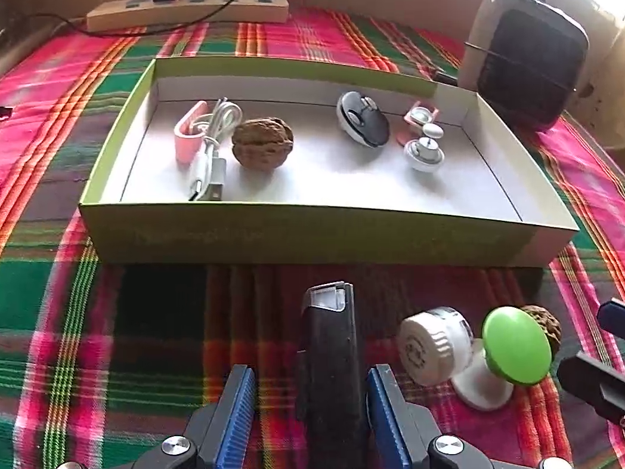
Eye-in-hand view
how wide would u say the walnut near <260, 141> is
No need to be exact. Use a full sentence.
=> A gripper closing on the walnut near <260, 141> needs an opening of about 3 centimeters.
Tell me how far into the scene the walnut near <260, 141> sits, measured from the camera. No need to be exact. Use a full sentence.
=> Seen from the camera, the walnut near <260, 141> lies at a depth of 17 centimeters.
